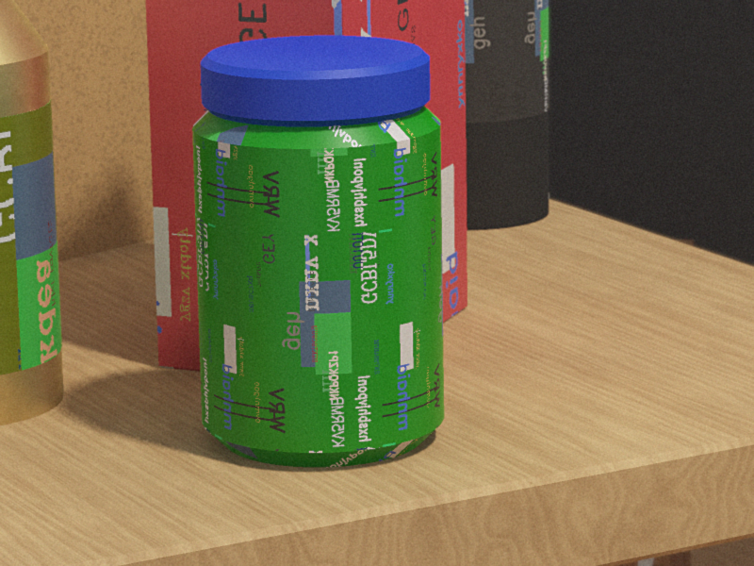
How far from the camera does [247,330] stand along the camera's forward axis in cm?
80.7

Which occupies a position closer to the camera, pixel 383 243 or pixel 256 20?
pixel 383 243

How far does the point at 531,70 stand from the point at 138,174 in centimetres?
14.8

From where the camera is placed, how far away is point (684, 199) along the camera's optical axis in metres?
3.585

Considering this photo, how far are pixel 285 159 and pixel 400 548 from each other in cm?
10.7

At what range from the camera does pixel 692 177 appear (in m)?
3.577

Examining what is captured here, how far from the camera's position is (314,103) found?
0.789 metres

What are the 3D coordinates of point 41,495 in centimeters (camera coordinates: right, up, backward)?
(-8.9, -5.7, -79.7)

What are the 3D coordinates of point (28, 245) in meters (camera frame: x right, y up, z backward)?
(-0.100, 0.011, -0.857)

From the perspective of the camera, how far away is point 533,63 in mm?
1092

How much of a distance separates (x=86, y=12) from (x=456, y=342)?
0.202 meters

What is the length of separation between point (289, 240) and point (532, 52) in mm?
314

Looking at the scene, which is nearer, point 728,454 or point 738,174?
point 728,454

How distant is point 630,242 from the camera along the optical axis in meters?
1.072

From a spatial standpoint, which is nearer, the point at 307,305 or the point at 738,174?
the point at 307,305

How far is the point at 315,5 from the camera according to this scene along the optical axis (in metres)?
0.871

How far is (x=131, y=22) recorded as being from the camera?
41.99 inches
